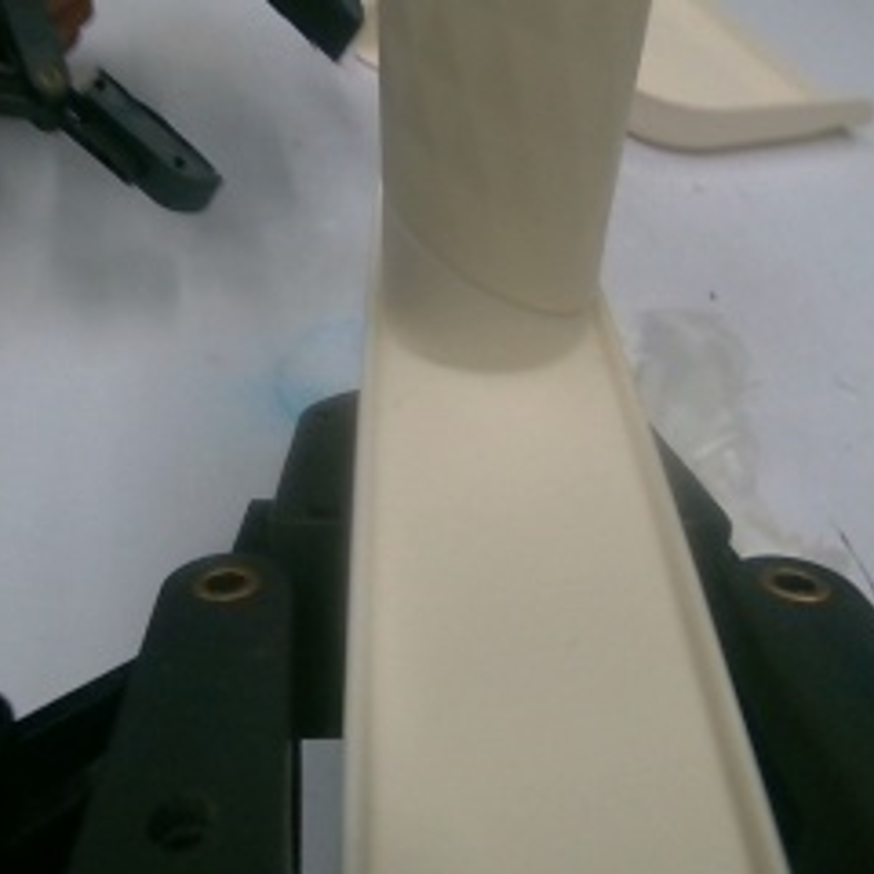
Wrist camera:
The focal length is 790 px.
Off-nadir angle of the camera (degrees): 39
